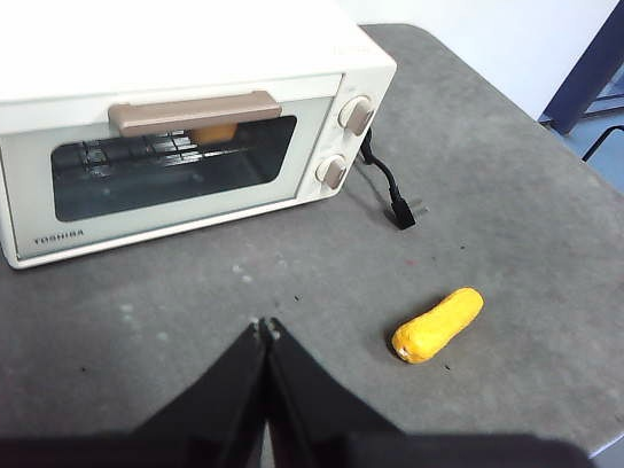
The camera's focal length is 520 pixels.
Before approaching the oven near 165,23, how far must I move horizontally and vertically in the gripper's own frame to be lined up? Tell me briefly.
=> The gripper should go 0.084 m left and 0.080 m up.
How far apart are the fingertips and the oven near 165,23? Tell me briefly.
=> approx 0.381 m
